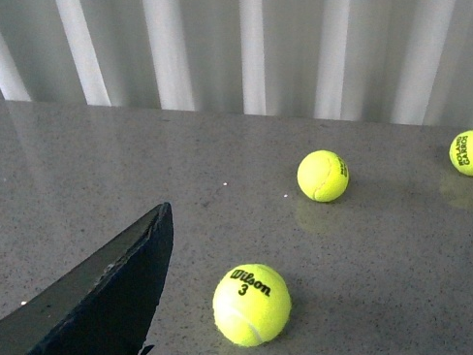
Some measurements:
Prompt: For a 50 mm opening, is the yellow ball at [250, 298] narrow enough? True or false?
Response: False

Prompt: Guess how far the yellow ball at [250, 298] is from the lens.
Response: ~0.325 m

